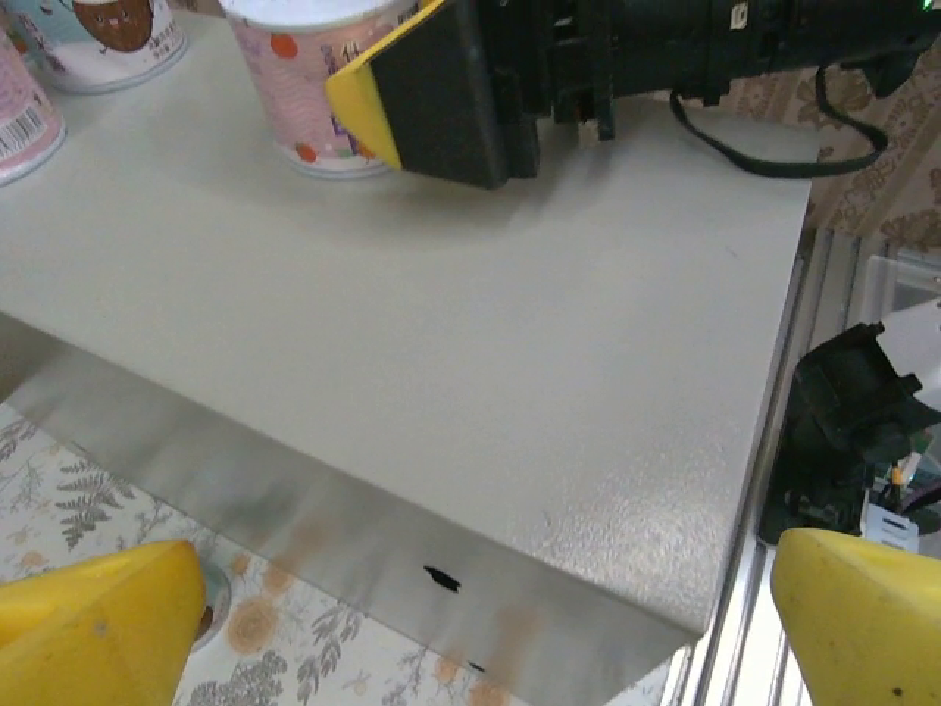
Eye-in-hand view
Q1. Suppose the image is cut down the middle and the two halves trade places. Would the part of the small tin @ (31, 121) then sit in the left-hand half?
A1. no

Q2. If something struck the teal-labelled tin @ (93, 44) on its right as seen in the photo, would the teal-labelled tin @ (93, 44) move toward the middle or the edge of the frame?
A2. the edge

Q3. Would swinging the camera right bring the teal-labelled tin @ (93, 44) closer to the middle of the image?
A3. no

